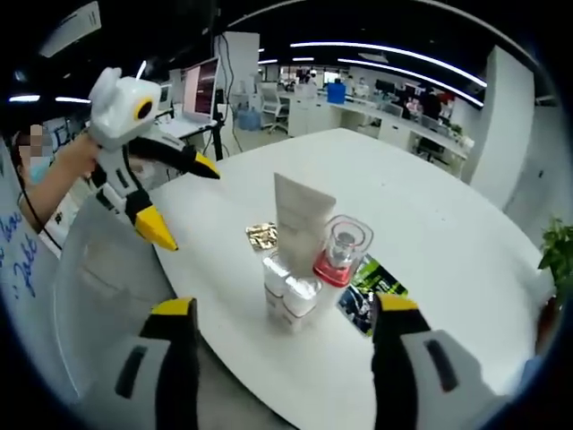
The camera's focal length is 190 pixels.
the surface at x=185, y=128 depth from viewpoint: 21.5 in
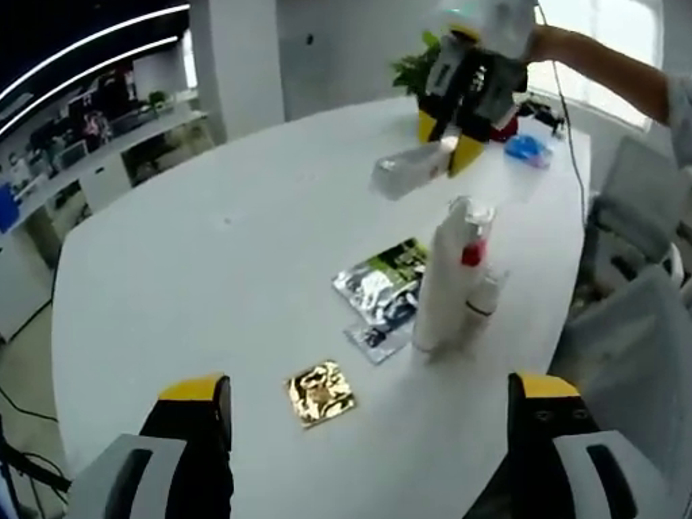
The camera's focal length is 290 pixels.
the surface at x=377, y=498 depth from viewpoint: 7.5 in
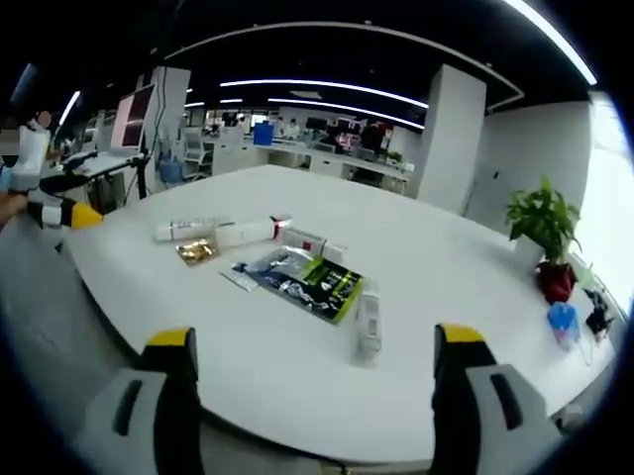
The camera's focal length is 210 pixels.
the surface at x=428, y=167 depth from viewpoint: 88.1 in
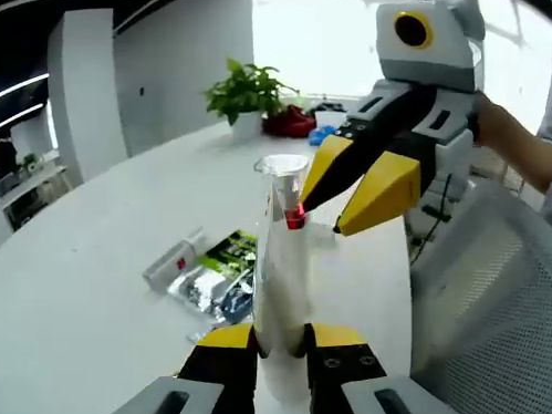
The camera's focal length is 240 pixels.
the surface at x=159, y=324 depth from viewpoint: 8.8 in
